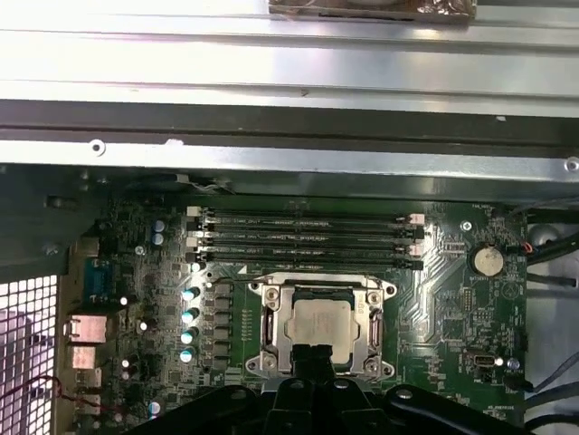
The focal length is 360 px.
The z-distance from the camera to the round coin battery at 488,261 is 0.244 m.
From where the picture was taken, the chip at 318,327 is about 0.241 m away.
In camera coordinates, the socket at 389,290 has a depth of 0.250 m.
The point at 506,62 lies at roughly 0.279 m from the camera.
